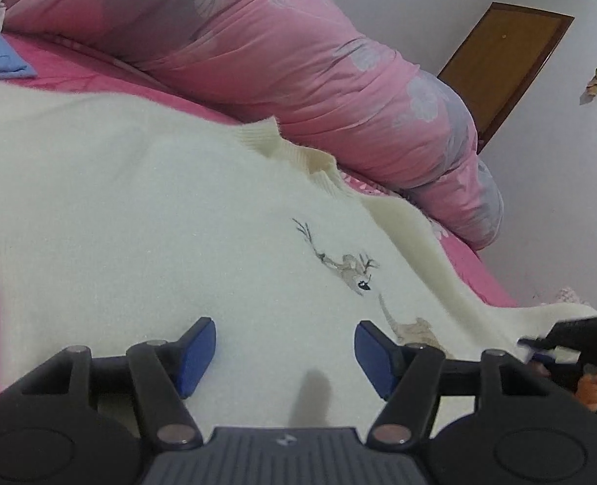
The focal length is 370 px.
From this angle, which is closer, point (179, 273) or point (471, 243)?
point (179, 273)

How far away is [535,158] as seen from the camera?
1.570m

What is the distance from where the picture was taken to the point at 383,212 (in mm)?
443

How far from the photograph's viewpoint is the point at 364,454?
0.184 ft

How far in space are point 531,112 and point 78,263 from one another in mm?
2194

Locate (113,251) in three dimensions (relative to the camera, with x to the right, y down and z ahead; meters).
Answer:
(-0.082, 0.004, 0.148)

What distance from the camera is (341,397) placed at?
0.173 meters

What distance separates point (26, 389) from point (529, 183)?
197.8 centimetres

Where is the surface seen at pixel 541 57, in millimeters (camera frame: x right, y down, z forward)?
(1464, -1097, 1625)

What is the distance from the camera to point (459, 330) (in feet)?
1.136

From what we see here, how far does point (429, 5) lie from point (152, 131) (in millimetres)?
2664

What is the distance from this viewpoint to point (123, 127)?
0.210 metres

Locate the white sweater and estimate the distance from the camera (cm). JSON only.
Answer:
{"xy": [165, 202], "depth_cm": 19.9}

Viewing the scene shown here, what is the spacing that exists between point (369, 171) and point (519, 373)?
0.563 m

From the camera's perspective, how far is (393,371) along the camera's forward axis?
106 millimetres

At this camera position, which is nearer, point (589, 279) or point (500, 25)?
point (589, 279)

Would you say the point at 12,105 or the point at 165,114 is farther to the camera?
the point at 165,114

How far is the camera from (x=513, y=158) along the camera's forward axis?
5.544 ft
